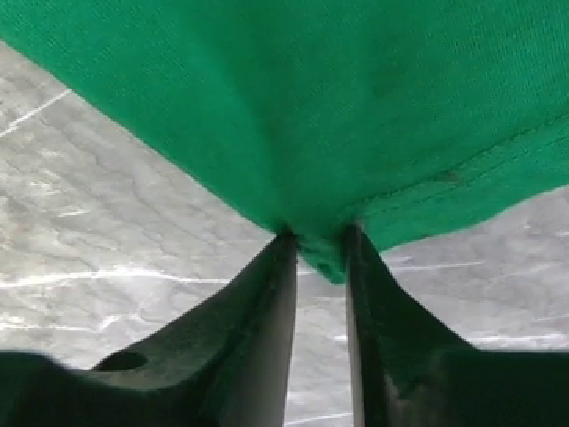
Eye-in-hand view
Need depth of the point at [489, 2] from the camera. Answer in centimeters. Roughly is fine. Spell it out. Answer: ten centimetres
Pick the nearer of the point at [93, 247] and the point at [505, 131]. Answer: the point at [505, 131]
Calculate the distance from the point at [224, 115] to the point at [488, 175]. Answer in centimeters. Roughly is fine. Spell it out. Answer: six centimetres
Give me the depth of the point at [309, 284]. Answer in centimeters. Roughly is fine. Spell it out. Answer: seventeen centimetres
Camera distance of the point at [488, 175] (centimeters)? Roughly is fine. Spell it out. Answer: thirteen centimetres
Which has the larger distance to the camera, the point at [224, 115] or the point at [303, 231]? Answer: the point at [303, 231]
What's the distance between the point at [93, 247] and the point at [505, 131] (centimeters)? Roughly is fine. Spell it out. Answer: ten centimetres
